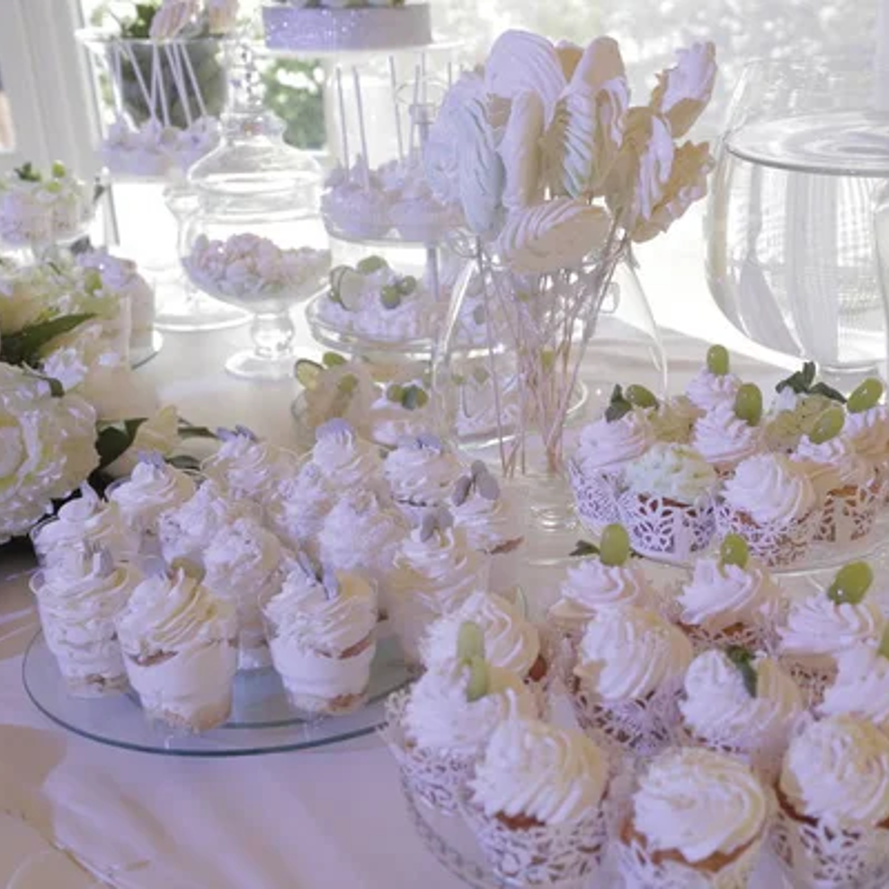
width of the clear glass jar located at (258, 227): 12.3 centimetres
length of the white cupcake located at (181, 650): 9.1 centimetres
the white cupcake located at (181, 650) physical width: 6.4 centimetres
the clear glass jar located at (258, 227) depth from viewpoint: 179.5 centimetres
